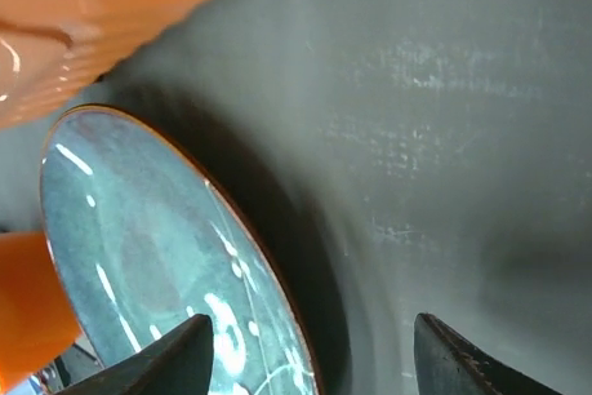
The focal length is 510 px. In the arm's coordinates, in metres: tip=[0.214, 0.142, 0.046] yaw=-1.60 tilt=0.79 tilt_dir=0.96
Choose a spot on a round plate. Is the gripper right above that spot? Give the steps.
Round plate: pixel (150, 245)
Where the gripper would land: (383, 277)
Offset right in the picture ≈ -0.134 m
Offset up in the picture ≈ -0.027 m (as if seen from straight overhead; perspective puts the point's pixel above the landing spot)
Picture right, in the arm's axes = (cos(yaw), sin(yaw)) = (cos(-1.60), sin(-1.60)) = (-0.029, -1.000)
Picture up, in the arm's axes = (-sin(yaw), cos(yaw)) = (1.000, -0.029)
Move = offset right × picture right + offset up × picture up = -0.134 × (-0.029, -1.000) + (-0.027) × (1.000, -0.029) = (-0.023, 0.135) m
New position = tip + move = (0.214, 0.142) + (-0.023, 0.135) = (0.191, 0.277) m
Distance to move = √((-0.023)² + 0.135²) = 0.137 m
Lined up (within 0.02 m)? 0.137 ≥ 0.02, so no
